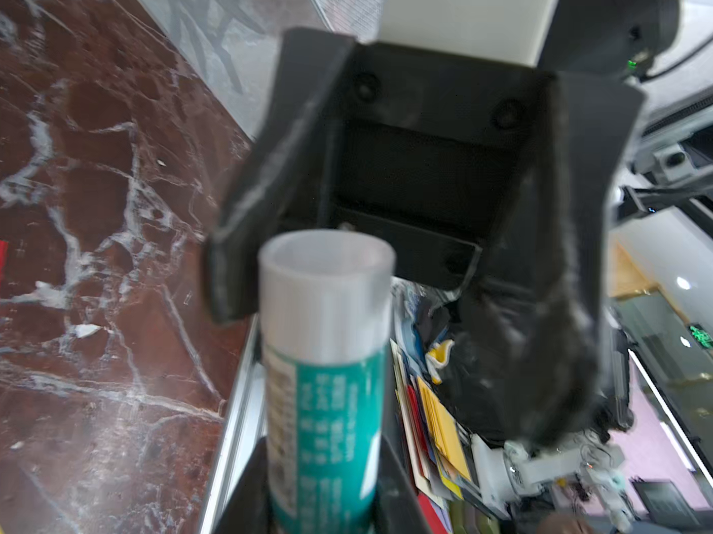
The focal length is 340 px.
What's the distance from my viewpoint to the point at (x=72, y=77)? Approx. 303 mm
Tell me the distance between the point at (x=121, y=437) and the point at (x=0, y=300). Approx. 121 mm
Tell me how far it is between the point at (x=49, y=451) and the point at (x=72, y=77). Approx. 314 mm
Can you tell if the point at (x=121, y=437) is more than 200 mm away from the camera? Yes
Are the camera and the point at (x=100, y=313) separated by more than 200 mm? Yes
